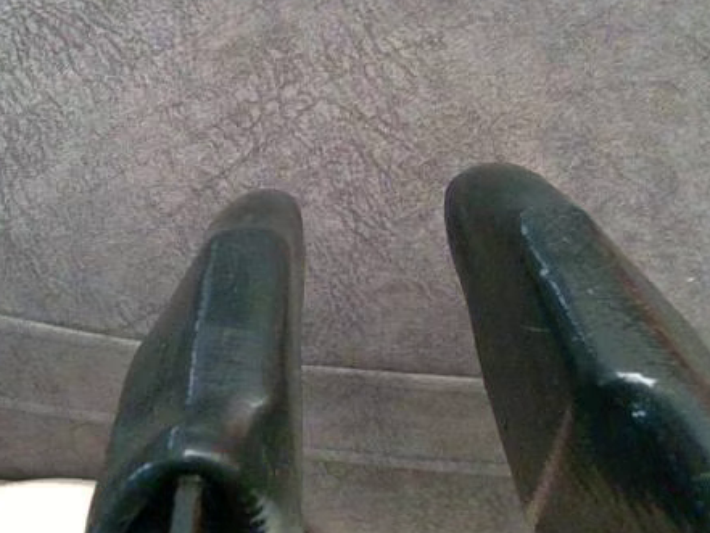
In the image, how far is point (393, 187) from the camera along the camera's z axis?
0.18 m

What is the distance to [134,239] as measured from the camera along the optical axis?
0.18 meters

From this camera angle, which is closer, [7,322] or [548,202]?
[548,202]

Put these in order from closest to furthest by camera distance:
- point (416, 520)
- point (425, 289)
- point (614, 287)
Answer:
point (614, 287) → point (425, 289) → point (416, 520)

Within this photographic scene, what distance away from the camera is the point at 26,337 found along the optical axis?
0.20m

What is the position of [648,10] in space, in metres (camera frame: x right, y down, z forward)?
(0.085, -0.075, 0.192)

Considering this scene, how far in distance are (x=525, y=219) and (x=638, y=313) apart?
0.056 feet

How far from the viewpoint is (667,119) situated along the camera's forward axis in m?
0.18

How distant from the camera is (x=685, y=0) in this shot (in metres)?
0.19

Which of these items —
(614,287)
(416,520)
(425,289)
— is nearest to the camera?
(614,287)

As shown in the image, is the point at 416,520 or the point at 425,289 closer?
the point at 425,289

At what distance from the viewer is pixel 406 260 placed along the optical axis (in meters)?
0.18

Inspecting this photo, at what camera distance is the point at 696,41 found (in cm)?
18.8

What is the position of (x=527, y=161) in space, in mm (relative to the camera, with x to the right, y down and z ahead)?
(46, -29, 177)

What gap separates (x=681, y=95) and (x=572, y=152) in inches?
1.40

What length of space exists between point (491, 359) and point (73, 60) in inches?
6.44

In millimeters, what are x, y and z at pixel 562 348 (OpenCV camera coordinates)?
(20, 8, 63)

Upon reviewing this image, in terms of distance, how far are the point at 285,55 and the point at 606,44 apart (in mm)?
92

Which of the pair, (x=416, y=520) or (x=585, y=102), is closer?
(x=585, y=102)

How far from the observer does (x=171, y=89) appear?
184 millimetres

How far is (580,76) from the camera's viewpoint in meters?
0.18

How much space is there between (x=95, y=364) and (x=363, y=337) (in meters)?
0.09

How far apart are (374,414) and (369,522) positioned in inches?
2.63
